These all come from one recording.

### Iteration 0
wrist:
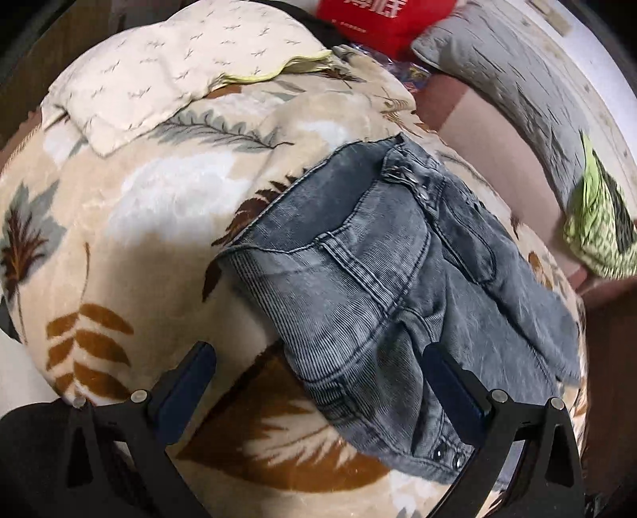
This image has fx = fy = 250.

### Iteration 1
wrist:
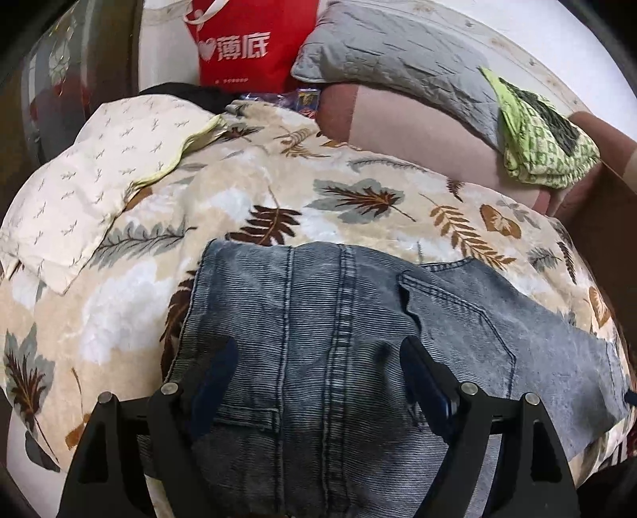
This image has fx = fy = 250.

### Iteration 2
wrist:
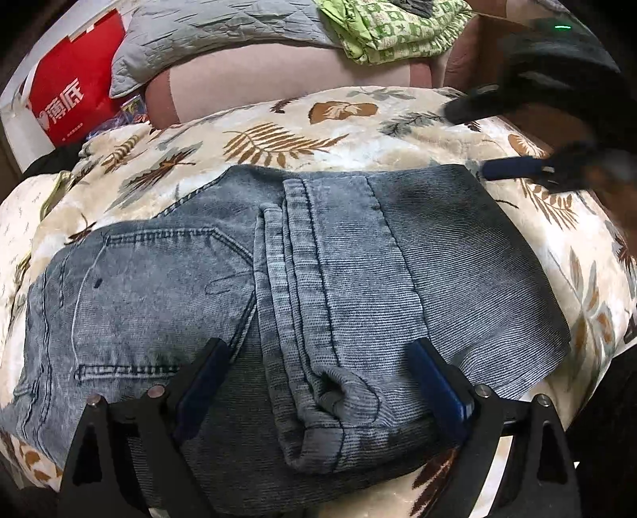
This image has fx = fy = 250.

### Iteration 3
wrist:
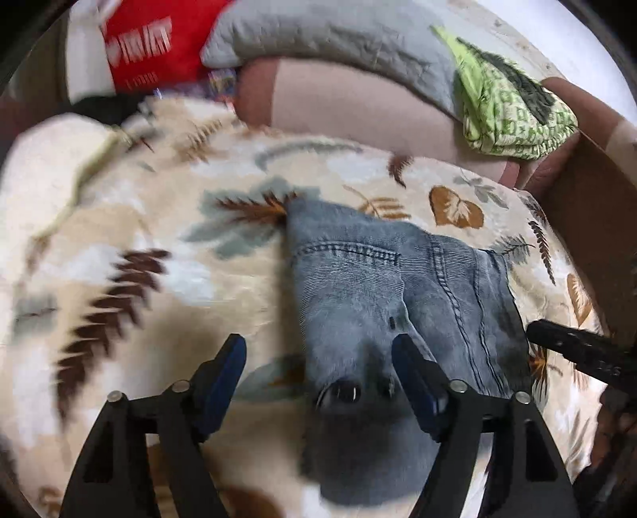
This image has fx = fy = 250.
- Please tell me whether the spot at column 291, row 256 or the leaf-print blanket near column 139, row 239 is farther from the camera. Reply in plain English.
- Of the spot at column 291, row 256 and the leaf-print blanket near column 139, row 239, the one sitting further away is the leaf-print blanket near column 139, row 239.
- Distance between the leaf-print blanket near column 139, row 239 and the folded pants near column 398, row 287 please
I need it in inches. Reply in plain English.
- Measured in 3D, the distance from the leaf-print blanket near column 139, row 239 to the folded pants near column 398, row 287 is 9.4 inches.
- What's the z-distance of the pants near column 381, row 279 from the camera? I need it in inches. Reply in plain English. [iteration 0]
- From the lens, the pants near column 381, row 279 is about 5.8 inches away.
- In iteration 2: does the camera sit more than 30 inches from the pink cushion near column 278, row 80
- nope
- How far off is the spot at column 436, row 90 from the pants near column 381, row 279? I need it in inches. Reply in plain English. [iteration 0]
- The segment joining the pants near column 381, row 279 and the spot at column 436, row 90 has a length of 23.0 inches.
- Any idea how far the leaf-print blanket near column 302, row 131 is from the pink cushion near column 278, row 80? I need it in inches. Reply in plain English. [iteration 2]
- The real-world distance between the leaf-print blanket near column 302, row 131 and the pink cushion near column 278, row 80 is approximately 12.3 inches.
